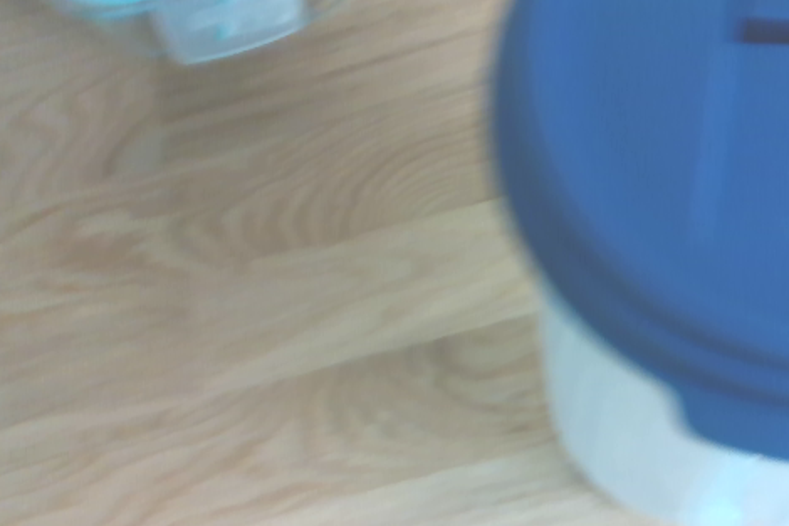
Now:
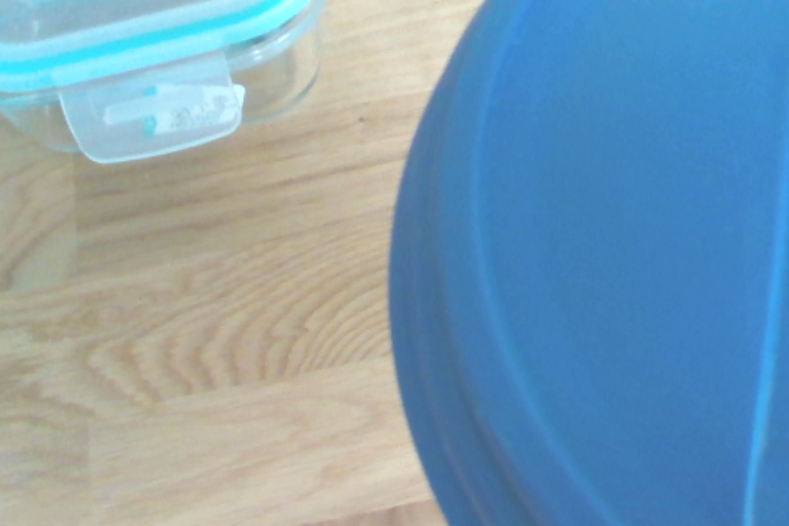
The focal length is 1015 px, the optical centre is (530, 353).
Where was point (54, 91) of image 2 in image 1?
[145, 3]
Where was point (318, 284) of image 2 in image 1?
[366, 160]
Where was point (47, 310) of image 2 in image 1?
[145, 191]
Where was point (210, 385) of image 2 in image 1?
[286, 247]
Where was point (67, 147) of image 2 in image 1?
[153, 51]
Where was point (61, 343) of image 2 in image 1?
[159, 218]
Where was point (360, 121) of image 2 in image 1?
[391, 17]
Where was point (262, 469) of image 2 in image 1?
[333, 313]
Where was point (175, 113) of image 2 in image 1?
[244, 18]
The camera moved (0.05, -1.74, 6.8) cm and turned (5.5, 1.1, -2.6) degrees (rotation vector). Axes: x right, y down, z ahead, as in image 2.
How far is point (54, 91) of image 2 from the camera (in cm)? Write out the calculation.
In image 1: (145, 3)
Lens distortion: small
With the camera's turn undone = (145, 3) rotated by (-5.5, -1.1, 2.6) degrees = (148, 90)
Disparity in x = 148 - 54 = 94 px
Pixels from centre = 148 - 530 = -382 px
Depth = (focal length * move right - pixels from centre * move ahead) / disparity = (1015 * 0.05 - (-382) * 6.8) / 94 = (50.75 - (-2597.6)) / 94 = 2648.35 / 94 = 28.2 cm
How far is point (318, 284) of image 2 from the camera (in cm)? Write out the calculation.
In image 1: (366, 160)
Lens distortion: small
With the camera's turn undone = (366, 160) rotated by (-5.5, -1.1, 2.6) degrees = (355, 251)
Disparity in x = 355 - 318 = 37 px
Pixels from centre = 355 - 530 = -175 px
Depth = (focal length * move right - pixels from centre * move ahead) / disparity = (1015 * 0.05 - (-175) * 6.8) / 37 = (50.75 - (-1190)) / 37 = 1240.75 / 37 = 33.5 cm
